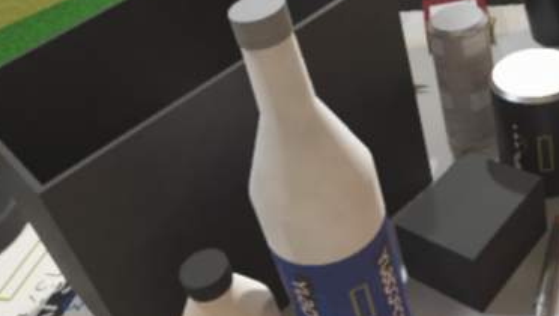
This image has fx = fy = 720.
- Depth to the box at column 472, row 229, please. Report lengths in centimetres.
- Around 53.6 centimetres
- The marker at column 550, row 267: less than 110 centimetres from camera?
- Yes
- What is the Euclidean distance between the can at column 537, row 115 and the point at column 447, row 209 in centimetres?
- Around 10.3 centimetres
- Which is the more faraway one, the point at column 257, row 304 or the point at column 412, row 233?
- The point at column 412, row 233
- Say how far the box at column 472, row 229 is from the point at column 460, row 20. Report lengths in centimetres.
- Around 19.3 centimetres
